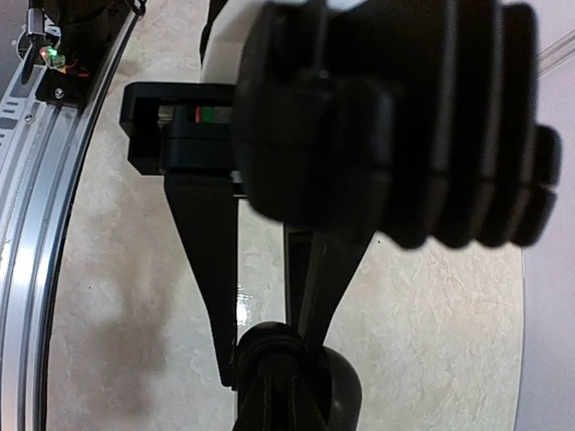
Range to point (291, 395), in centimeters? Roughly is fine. 8 cm
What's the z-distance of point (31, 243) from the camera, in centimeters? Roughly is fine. 28 cm
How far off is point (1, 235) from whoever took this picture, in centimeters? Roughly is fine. 27 cm
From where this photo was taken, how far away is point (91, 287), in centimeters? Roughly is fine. 30 cm
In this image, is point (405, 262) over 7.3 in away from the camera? yes
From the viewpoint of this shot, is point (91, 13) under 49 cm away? yes
